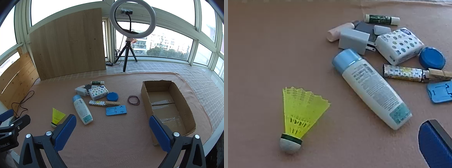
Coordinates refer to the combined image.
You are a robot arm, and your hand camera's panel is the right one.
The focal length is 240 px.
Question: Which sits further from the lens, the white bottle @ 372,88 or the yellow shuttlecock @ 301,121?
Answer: the white bottle

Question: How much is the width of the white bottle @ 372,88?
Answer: about 4 centimeters

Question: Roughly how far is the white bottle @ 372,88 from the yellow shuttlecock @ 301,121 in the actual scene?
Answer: about 11 centimeters

